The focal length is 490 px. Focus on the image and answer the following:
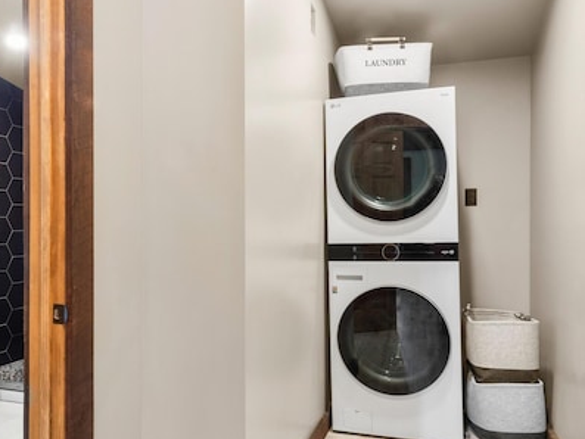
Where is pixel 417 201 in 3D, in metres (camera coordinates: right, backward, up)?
(0.65, -2.64, 0.09)

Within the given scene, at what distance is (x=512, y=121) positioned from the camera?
141 inches

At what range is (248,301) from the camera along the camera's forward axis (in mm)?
1503

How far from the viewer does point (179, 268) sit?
1549mm

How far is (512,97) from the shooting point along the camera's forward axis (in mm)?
3609

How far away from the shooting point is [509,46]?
342 centimetres

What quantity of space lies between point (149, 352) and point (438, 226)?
1662 mm

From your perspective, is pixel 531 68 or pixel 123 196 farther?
pixel 531 68

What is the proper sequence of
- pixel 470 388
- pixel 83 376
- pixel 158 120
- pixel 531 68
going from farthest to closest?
pixel 531 68 > pixel 470 388 > pixel 158 120 > pixel 83 376

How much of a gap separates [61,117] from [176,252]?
523mm

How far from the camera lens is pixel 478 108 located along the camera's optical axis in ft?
12.0

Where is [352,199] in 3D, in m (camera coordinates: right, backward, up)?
(0.32, -2.72, 0.10)

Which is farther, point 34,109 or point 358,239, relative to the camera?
point 358,239

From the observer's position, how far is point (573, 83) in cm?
222

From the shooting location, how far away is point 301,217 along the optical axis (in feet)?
7.30

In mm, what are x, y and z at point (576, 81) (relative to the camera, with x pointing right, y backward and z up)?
(1181, -2170, 571)

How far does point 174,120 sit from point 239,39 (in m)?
0.32

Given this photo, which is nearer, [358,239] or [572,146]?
[572,146]

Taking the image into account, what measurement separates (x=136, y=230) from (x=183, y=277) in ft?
0.72

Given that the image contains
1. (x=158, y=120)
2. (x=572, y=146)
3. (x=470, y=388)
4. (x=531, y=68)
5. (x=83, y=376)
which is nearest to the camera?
(x=83, y=376)

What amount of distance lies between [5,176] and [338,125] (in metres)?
2.93

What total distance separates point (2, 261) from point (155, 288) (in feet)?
10.1

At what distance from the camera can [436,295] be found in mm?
2585
